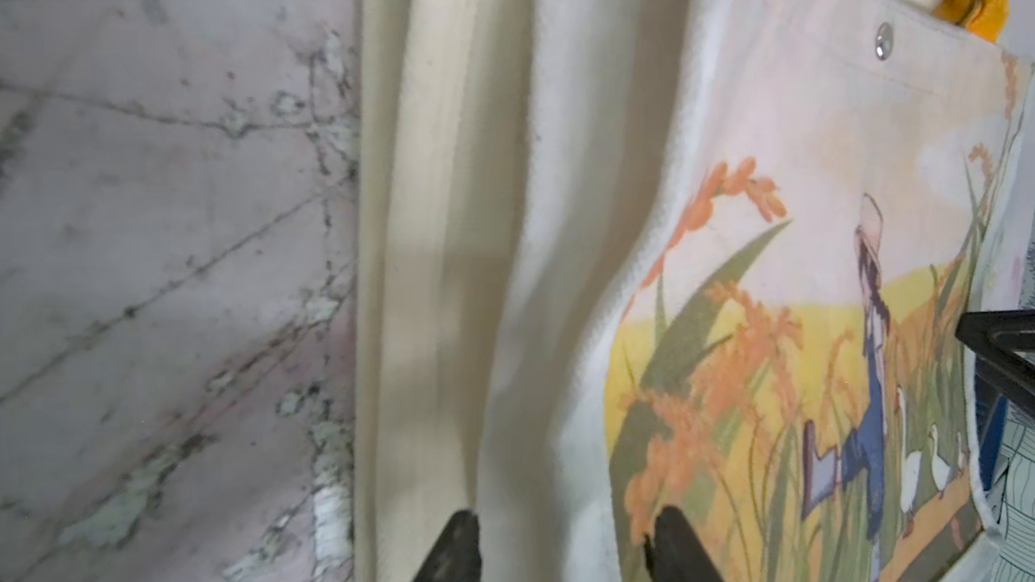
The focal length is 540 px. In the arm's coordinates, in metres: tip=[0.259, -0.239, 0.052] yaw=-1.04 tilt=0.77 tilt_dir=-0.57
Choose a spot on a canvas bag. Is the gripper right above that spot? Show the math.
Canvas bag: at (691, 276)
Where the gripper would land: (488, 474)
Gap right in the image: about 0.052 m
Gap up in the image: about 0.035 m
Image right, in the arm's axes = (cos(yaw), sin(yaw)) = (cos(-1.04), sin(-1.04)) = (0.506, -0.862)
Image up, in the arm's axes = (-sin(yaw), cos(yaw)) = (0.862, 0.506)
Move = gap right * image right + gap up * image up = 0.052 * (0.506, -0.862) + 0.035 * (0.862, 0.506) = (0.056, -0.027) m
New position = tip + move = (0.259, -0.239) + (0.056, -0.027) = (0.315, -0.266) m
Distance to move = sqrt(0.056^2 + (-0.027)^2) = 0.062 m
Lined up (within 0.02 m)? 0.062 >= 0.02, so no
